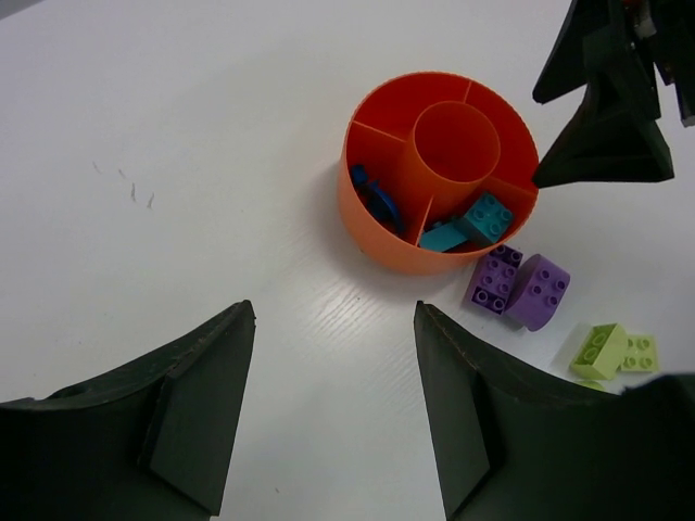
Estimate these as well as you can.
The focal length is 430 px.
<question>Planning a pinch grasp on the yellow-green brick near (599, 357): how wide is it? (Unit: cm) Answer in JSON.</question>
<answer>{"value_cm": 3.4}</answer>
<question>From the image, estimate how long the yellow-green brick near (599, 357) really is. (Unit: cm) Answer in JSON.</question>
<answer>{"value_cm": 5.3}</answer>
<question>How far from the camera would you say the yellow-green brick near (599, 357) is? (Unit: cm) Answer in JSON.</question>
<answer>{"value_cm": 35.5}</answer>
